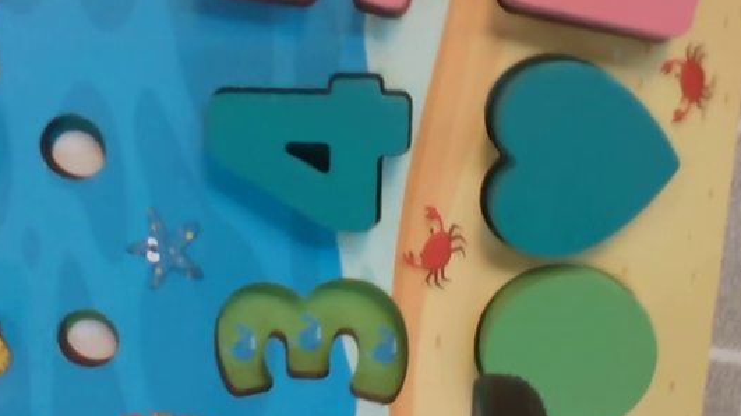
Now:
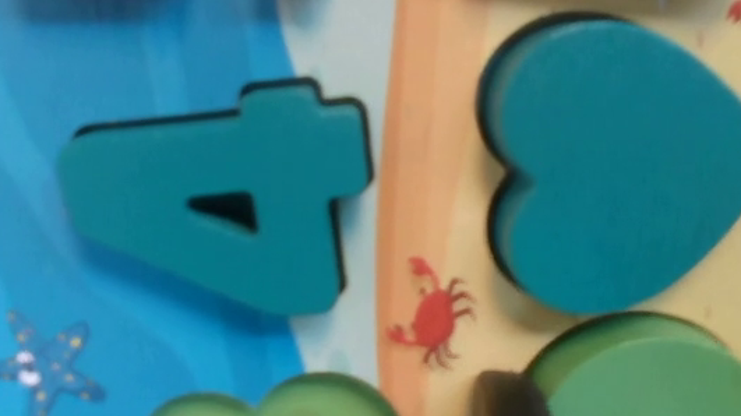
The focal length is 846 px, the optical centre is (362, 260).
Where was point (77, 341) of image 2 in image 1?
[190, 234]
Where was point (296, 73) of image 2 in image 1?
[369, 70]
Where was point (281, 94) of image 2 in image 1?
[358, 82]
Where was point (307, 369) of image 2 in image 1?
[344, 275]
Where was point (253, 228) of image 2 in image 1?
[326, 168]
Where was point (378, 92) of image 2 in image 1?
[421, 91]
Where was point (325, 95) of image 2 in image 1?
[386, 87]
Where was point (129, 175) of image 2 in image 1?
[250, 122]
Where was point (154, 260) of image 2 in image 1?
[257, 182]
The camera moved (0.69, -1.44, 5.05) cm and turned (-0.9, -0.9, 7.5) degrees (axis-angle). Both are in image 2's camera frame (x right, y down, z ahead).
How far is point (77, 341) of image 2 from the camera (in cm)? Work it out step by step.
In image 1: (190, 234)
Lens distortion: small
Without the rotation = (190, 234) rotated by (0.9, 0.9, -7.5) degrees = (201, 243)
Disparity in x = 201 - 77 = 124 px
Pixels from centre = 201 - 362 = -161 px
Depth = (focal length * move right - pixels from centre * move ahead) / disparity = (846 * 0.69 - (-161) * 5.05) / 124 = (583.74 - (-813.05)) / 124 = 1396.79 / 124 = 11.3 cm
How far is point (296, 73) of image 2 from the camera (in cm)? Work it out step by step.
In image 1: (369, 70)
Lens distortion: small
Without the rotation = (369, 70) rotated by (0.9, 0.9, -7.5) degrees = (356, 56)
Disparity in x = 356 - 296 = 60 px
Pixels from centre = 356 - 362 = -6 px
Depth = (focal length * move right - pixels from centre * move ahead) / disparity = (846 * 0.69 - (-6) * 5.05) / 60 = (583.74 - (-30.3)) / 60 = 614.04 / 60 = 10.2 cm
